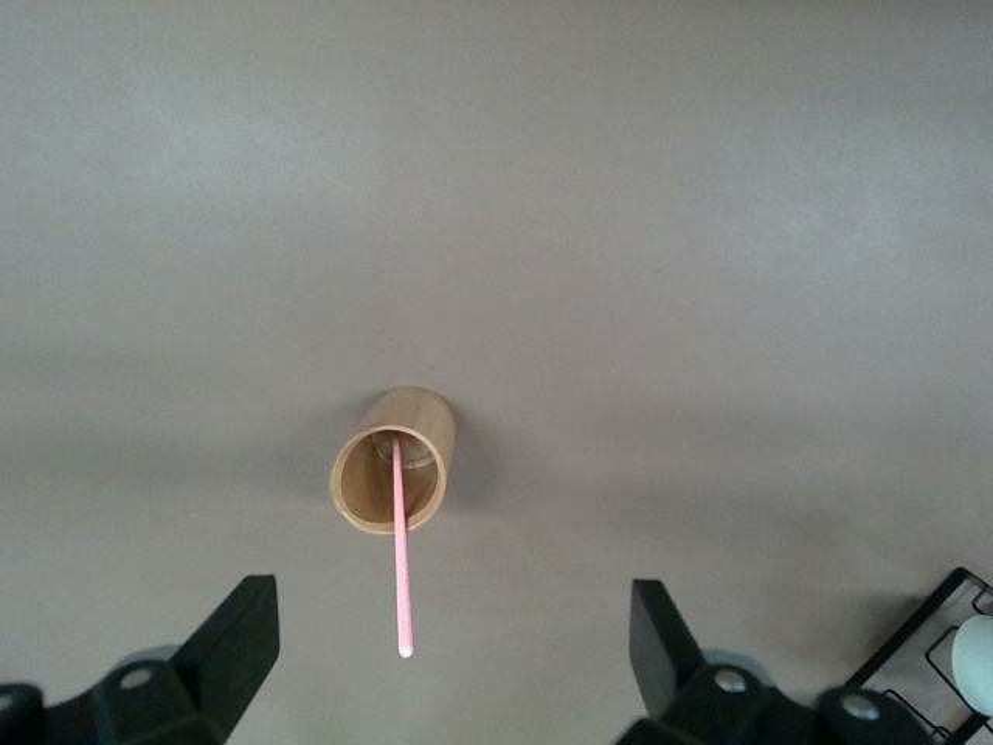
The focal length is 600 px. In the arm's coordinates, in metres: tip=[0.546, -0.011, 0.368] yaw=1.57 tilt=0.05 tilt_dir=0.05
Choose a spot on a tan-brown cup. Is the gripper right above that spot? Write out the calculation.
Tan-brown cup: at (415, 412)
Spot straight below the gripper: (482, 373)
Error right in the picture ~ -0.050 m
Error up in the picture ~ -0.017 m
Picture right, in the arm's axes = (cos(yaw), sin(yaw)) = (cos(1.57), sin(1.57)) = (0.001, 1.000)
Picture up, in the arm's axes = (-sin(yaw), cos(yaw)) = (-1.000, 0.001)
Move = error right * picture right + error up * picture up = -0.050 * (0.001, 1.000) + (-0.017) * (-1.000, 0.001) = (0.017, -0.050) m
Target = tip + move = (0.546, -0.011) + (0.017, -0.050) = (0.563, -0.061) m
Length of the move = sqrt(0.017**2 + (-0.050)**2) = 0.053 m
Lined up (within 0.02 m)? 0.053 >= 0.02, so no
